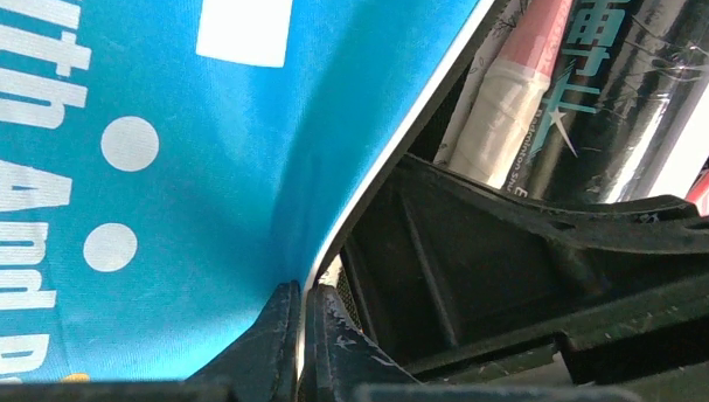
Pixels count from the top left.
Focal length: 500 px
farther from viewpoint point 450,390 vs point 112,345	point 112,345
farther from viewpoint point 125,188 vs point 534,30	point 534,30
farther from viewpoint point 172,309 vs point 87,141	point 172,309
depth of point 27,312	10.5cm
point 534,30 distance from point 27,312	20.0cm
true distance point 125,188 to point 172,309	3.5cm
distance between point 450,390 and point 87,141	9.6cm
